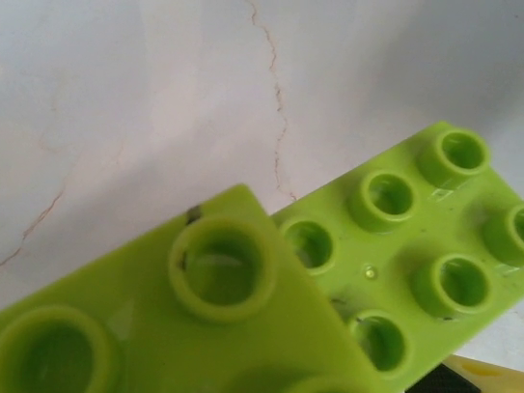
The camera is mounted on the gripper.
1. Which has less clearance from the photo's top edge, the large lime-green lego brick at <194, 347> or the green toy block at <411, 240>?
the green toy block
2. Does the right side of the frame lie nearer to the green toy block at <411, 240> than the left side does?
yes
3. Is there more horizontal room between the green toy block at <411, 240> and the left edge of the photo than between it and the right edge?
yes
